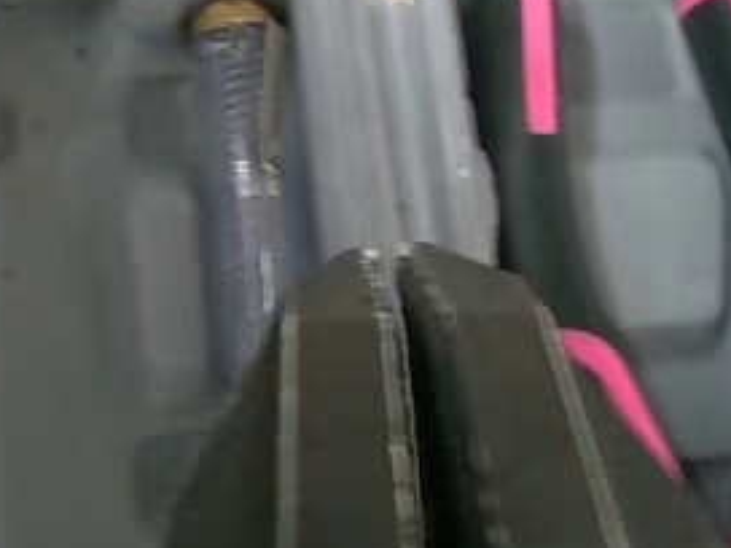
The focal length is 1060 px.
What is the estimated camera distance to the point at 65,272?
0.458ft

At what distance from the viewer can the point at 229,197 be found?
0.143m

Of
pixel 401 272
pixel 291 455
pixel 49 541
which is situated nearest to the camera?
pixel 291 455

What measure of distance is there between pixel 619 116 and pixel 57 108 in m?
0.080

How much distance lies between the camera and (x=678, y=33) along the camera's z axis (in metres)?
0.159

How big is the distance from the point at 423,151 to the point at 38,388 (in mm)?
60

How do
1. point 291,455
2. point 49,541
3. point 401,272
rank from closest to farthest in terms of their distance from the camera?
point 291,455 → point 401,272 → point 49,541

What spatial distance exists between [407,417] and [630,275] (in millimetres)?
86

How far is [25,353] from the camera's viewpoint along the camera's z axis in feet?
0.446

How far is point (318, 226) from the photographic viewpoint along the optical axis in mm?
141

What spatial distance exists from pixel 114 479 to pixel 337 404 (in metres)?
0.074

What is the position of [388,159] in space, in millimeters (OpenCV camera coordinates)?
(3, -15, 142)

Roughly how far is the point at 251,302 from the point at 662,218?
0.194 ft

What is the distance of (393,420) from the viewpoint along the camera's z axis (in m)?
0.068

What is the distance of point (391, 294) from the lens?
8.4 centimetres

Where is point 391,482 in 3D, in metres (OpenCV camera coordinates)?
(0.001, 0.012, 0.064)

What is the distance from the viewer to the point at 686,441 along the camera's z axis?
14.4cm

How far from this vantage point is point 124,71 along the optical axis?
147mm

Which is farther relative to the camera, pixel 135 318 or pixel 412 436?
pixel 135 318

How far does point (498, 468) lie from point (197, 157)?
9.1cm

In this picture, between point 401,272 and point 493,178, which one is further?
point 493,178

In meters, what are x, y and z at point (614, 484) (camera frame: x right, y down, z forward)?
(0.015, 0.013, 0.065)
